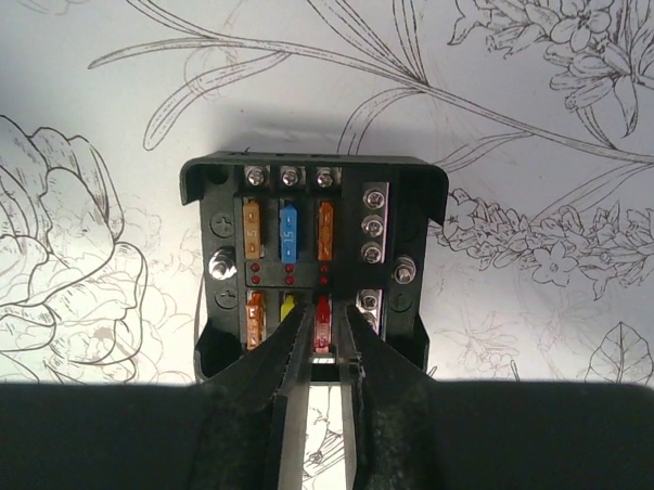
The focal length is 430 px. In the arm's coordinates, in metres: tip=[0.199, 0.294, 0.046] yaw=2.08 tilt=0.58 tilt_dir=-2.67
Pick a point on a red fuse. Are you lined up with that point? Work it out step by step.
Red fuse: at (322, 322)
Going straight down, the gripper lands at: (316, 300)
Offset right in the picture: about 0.002 m
Offset up in the picture: about -0.009 m
Picture right, in the arm's axes = (cos(yaw), sin(yaw)) = (cos(2.08), sin(2.08)) = (-0.487, 0.873)
Picture up, in the arm's axes = (-sin(yaw), cos(yaw)) = (-0.873, -0.487)
Move = offset right * picture right + offset up * picture up = 0.002 * (-0.487, 0.873) + (-0.009) * (-0.873, -0.487) = (0.007, 0.006) m
New position = tip + move = (0.199, 0.294) + (0.007, 0.006) = (0.206, 0.300) m
Length of the move = sqrt(0.007^2 + 0.006^2) = 0.009 m
Lined up (within 0.02 m)? 0.009 < 0.02, so yes
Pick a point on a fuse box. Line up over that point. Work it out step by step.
Fuse box: at (312, 266)
Going straight down, the gripper lands at: (316, 300)
Offset right in the picture: about -0.002 m
Offset up in the picture: about 0.014 m
Picture right, in the arm's axes = (cos(yaw), sin(yaw)) = (cos(2.08), sin(2.08)) = (-0.487, 0.873)
Picture up, in the arm's axes = (-sin(yaw), cos(yaw)) = (-0.873, -0.487)
Move = offset right * picture right + offset up * picture up = -0.002 * (-0.487, 0.873) + 0.014 * (-0.873, -0.487) = (-0.011, -0.009) m
New position = tip + move = (0.199, 0.294) + (-0.011, -0.009) = (0.188, 0.285) m
Length of the move = sqrt((-0.011)^2 + (-0.009)^2) = 0.014 m
Lined up to begin with (within 0.02 m)? 0.014 < 0.02, so yes
